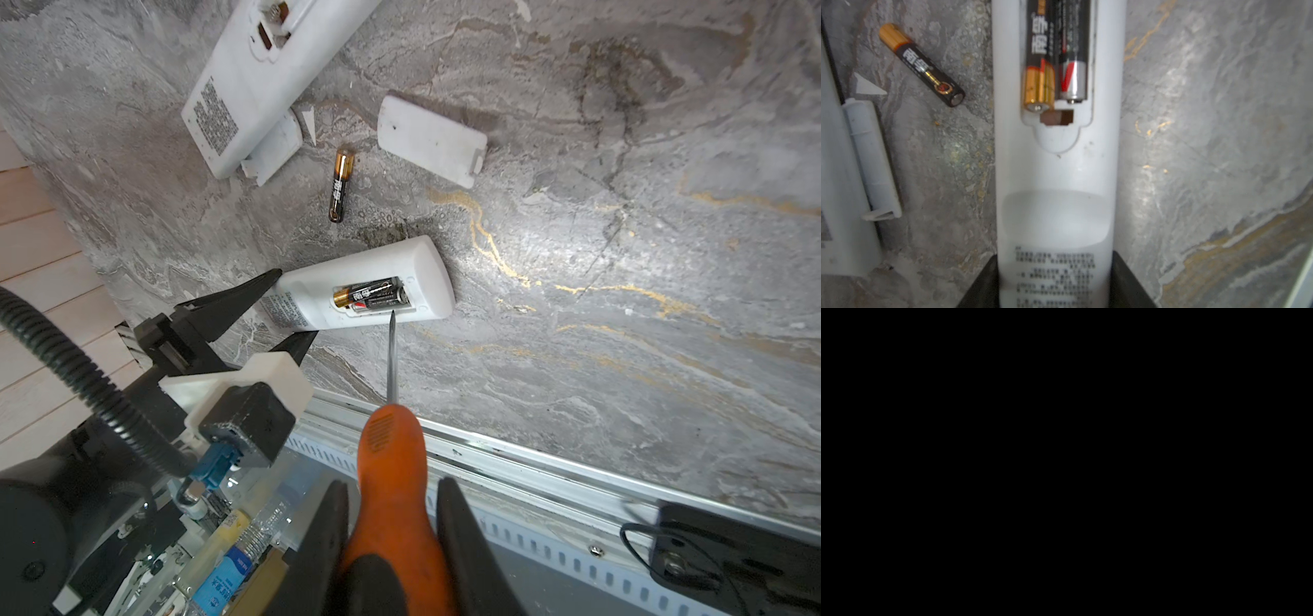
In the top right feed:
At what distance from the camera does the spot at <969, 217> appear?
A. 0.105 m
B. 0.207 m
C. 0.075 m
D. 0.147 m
A
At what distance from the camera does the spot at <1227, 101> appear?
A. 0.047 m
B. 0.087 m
B
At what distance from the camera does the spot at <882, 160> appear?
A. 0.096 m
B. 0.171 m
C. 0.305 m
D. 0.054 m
A
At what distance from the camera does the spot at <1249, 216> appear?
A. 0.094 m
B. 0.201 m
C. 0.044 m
A
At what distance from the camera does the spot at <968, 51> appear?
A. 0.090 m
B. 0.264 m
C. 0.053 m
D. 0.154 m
A
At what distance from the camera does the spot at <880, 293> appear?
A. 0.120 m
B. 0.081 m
A
